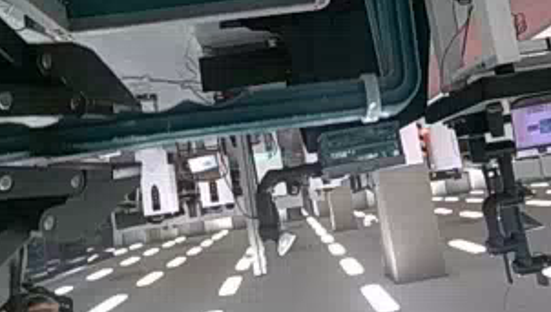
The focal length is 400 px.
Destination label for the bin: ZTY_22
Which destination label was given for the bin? The bin's destination label is ZTY_22.
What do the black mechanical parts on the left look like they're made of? Dark metal or plastic
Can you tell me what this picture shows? It shows an upside-down-looking view of a large indoor space with rows of bright ceiling lights, teal tubing and dark mechanical parts.
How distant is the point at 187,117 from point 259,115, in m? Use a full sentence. In the real scene, point 259,115 and the point at 187,117 are separated by 0.02m, point to point.
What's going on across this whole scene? The view seems flipped, with rows of bright lights on a grey ceiling running along the bottom of the picture. Teal tubes cross the upper part, with black mechanical parts at the left and right. A pale square column and some white equipment can be seen further back.
